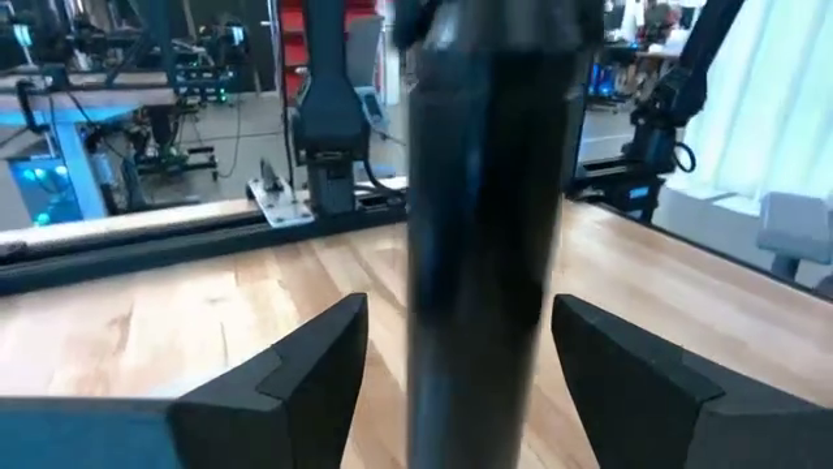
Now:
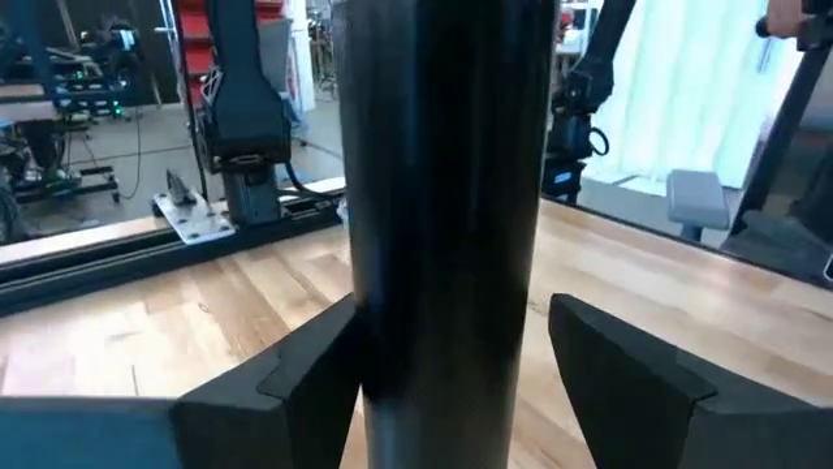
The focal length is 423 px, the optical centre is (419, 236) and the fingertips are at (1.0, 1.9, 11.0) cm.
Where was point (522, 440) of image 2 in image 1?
[546, 439]
